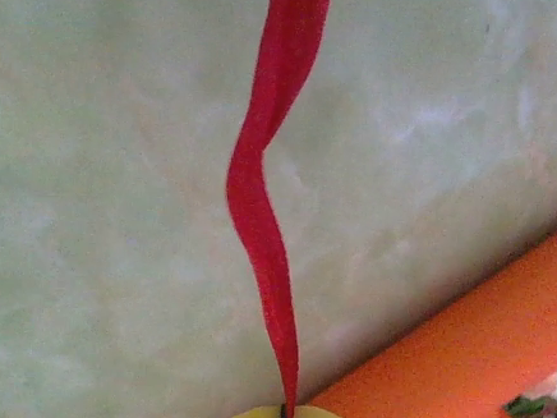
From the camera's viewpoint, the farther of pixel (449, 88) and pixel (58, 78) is pixel (449, 88).
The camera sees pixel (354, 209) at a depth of 173 millimeters.
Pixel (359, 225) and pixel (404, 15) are 71 millimeters apart.
